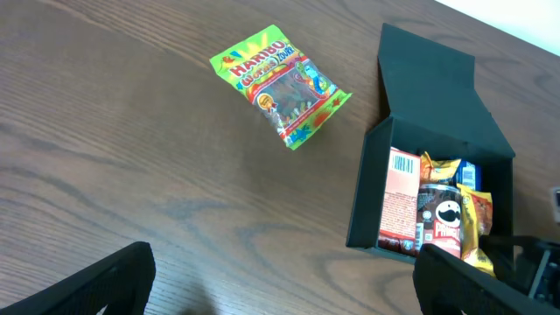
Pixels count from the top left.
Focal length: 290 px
the yellow packet seen at <477, 200> L-R distance from jaws: right: 267 mm
the box seen at <440, 122> side relative to gripper (left/right): right
remaining stroke from fingertips to the yellow packet seen at <477, 200>: 251 mm
the box seen at <440, 122> forward distance from tips along the gripper's pointing direction: 320 mm
